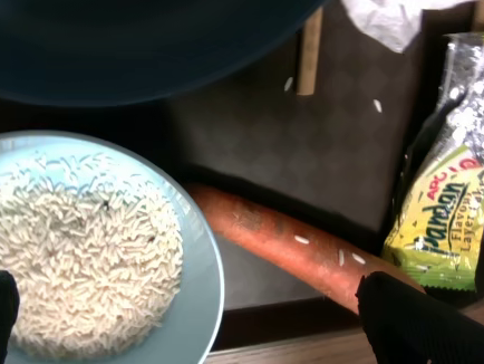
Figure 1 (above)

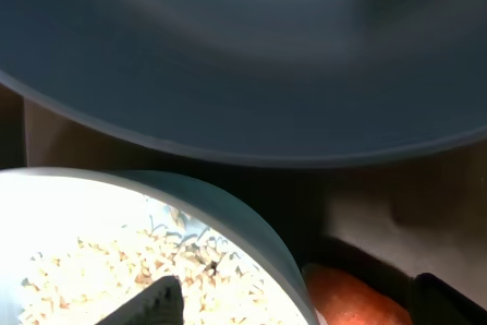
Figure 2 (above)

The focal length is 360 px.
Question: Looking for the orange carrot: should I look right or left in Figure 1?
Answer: right

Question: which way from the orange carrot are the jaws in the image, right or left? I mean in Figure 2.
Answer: left

